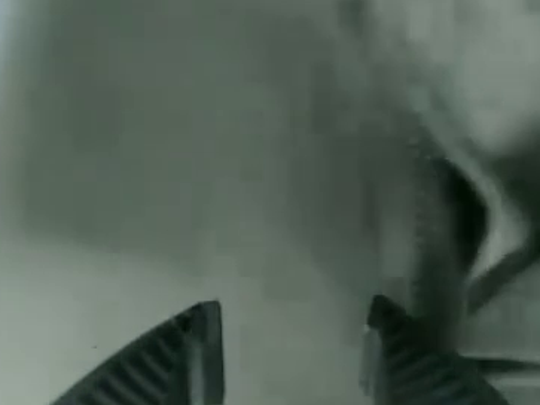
the olive shirt at (159, 148) z-depth = 0.134m
camera depth of pixel (272, 171) = 0.134m
distance camera to pixel (214, 151) = 0.134m
pixel (69, 183) camera distance = 0.137m
pixel (167, 253) distance from viewpoint = 0.141m
pixel (534, 149) camera range = 0.130m
measured depth of pixel (351, 188) = 0.133m
